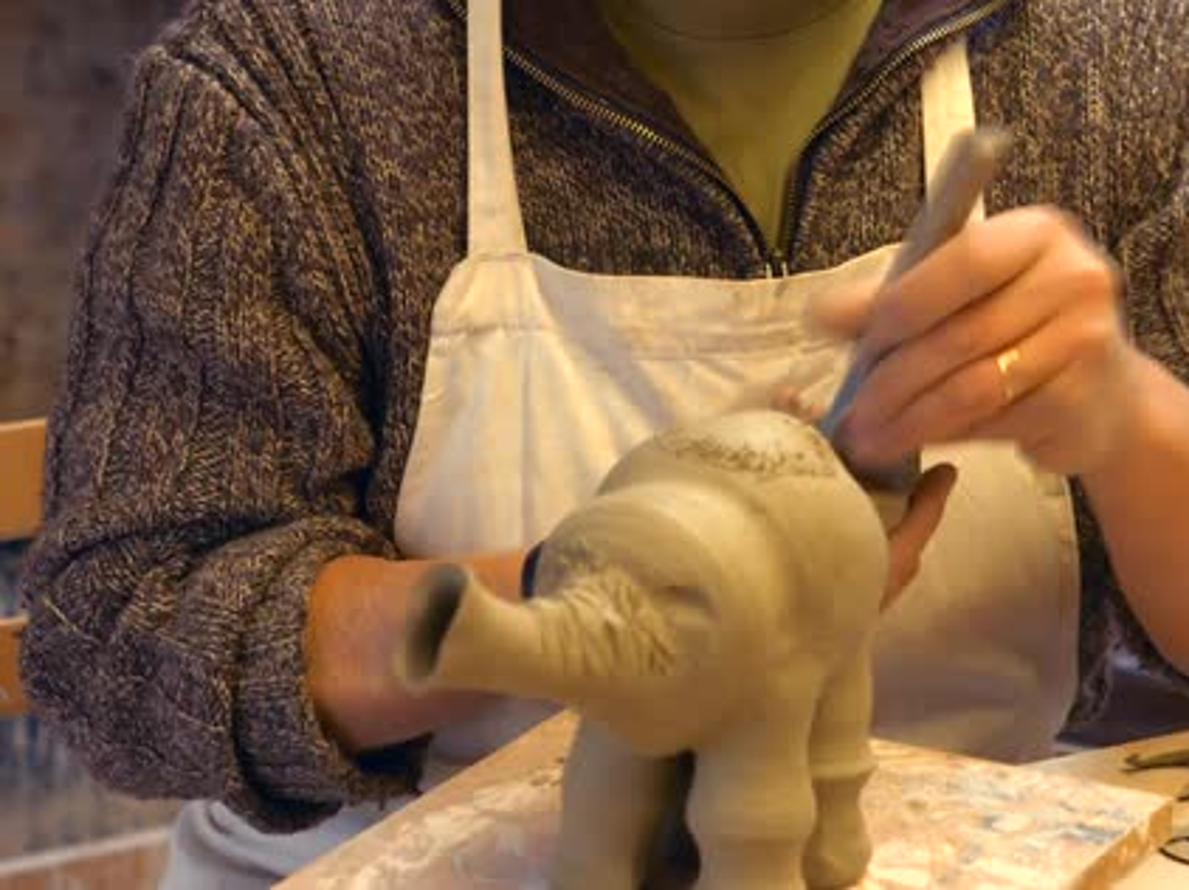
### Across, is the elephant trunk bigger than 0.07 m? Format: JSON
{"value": false}

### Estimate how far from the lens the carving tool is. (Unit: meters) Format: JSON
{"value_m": 1.4}

